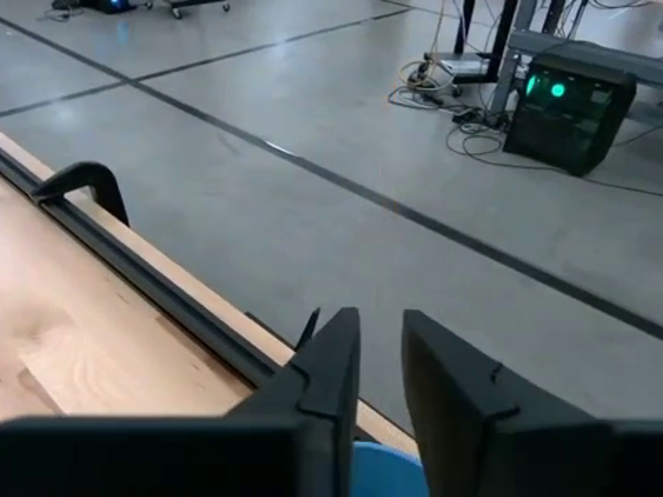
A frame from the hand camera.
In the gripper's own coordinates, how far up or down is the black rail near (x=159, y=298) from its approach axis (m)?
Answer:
down: 0.112
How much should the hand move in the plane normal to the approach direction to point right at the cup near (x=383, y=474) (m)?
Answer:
right: 0.007, down: 0.086
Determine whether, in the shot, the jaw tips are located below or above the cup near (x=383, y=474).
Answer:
above
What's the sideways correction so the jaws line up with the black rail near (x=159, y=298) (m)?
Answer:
left: 0.159
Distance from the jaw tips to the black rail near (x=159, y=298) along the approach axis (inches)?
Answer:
9.3
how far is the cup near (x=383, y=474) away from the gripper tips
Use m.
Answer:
0.093
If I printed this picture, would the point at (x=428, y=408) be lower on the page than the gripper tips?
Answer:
yes
